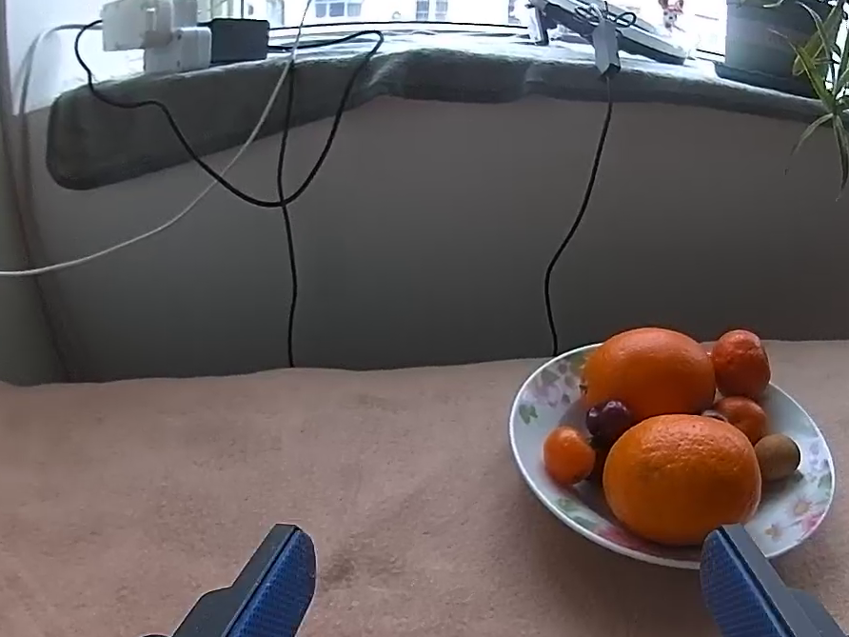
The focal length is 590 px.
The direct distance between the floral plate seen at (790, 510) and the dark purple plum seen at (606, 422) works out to 0.107 meters.
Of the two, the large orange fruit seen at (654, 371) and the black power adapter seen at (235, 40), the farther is the black power adapter.
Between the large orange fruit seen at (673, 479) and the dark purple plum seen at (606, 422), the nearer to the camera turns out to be the large orange fruit.
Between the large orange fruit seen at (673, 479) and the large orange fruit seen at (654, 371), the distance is 0.083 meters.
